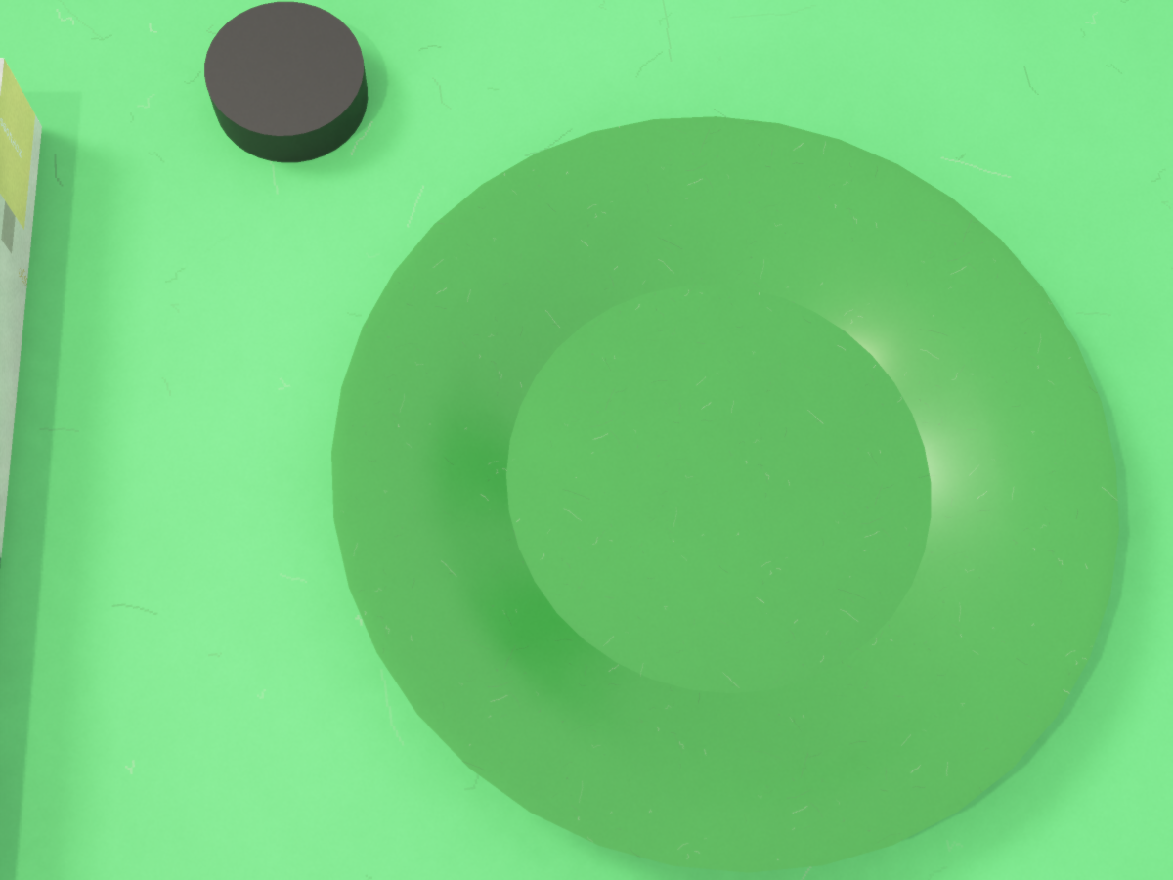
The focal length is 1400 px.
The photo places the plate at column 724, row 494 at a depth of 0.310 meters.
The range from the camera to the cap at column 286, row 81 is 0.328 meters.
Between pixel column 755, row 36 and pixel column 156, row 875, the greater distance from the camera belongs to pixel column 755, row 36.
Measured from the camera, pixel column 201, row 471 is 0.308 meters away.
In camera coordinates, pixel column 19, row 343 has a depth of 0.313 meters.
In camera coordinates, pixel column 517, row 843 has a depth of 0.286 meters.
Pixel column 908, row 173 has a depth from the camera of 0.325 meters.
